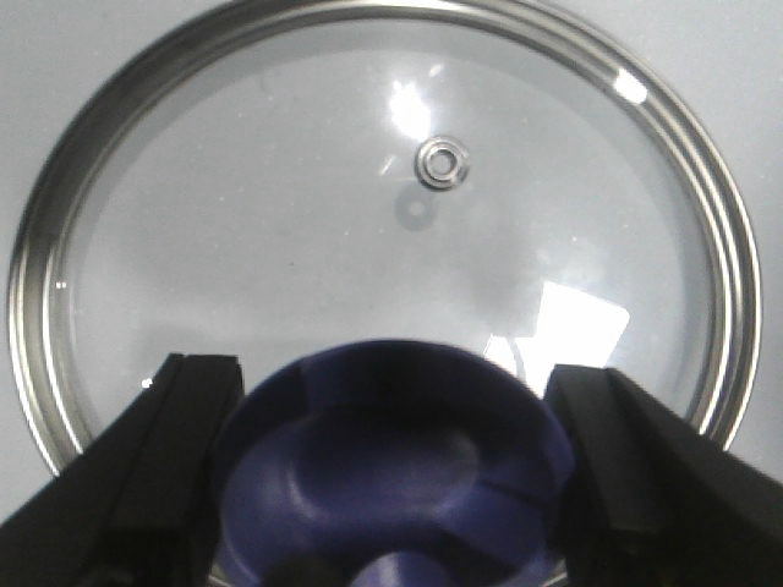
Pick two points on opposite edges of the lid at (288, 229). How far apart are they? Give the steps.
Physical size ≈ 16.3 cm
Edges: (17, 241), (742, 211)
Apparent size = sqrt((742 - 17)^2 + (241 - 211)^2) = 726 px
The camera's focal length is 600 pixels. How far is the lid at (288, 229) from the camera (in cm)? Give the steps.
Depth = focal length * physical size / apparent size = 600 * 16.3 / 726 = 13.5 cm
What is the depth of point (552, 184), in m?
0.14
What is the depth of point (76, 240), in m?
0.14
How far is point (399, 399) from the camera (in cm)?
9.3
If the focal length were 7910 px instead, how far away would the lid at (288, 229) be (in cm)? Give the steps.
Depth = focal length * physical size / apparent size = 7910 * 16.3 / 726 = 177.6 cm
